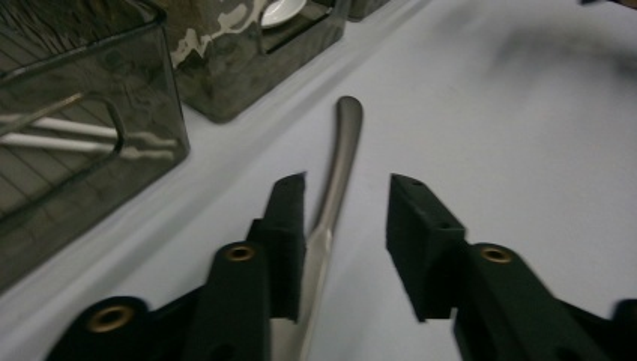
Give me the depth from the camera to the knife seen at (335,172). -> about 18.2 cm
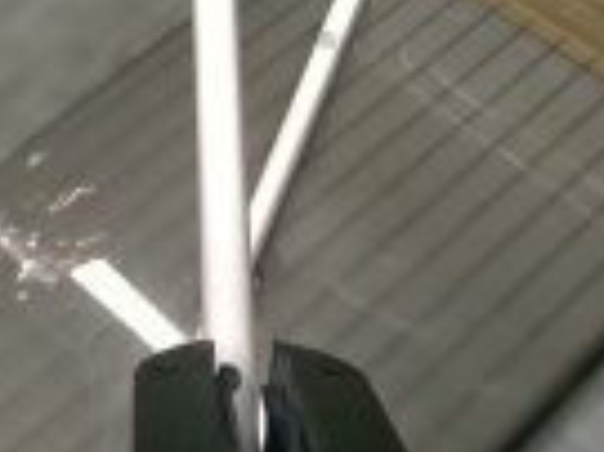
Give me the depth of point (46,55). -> about 24.9 cm
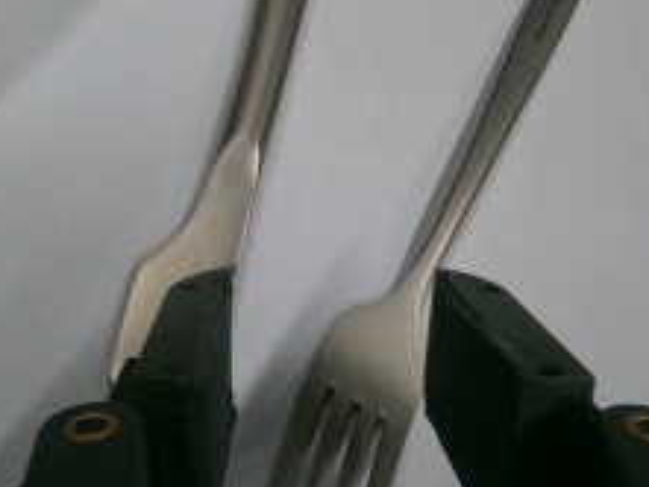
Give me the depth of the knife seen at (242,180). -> about 14.6 cm
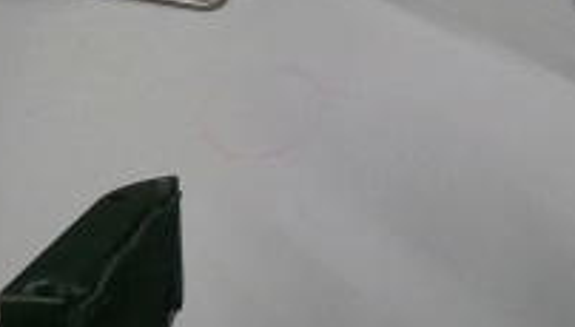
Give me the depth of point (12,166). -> about 20.1 cm
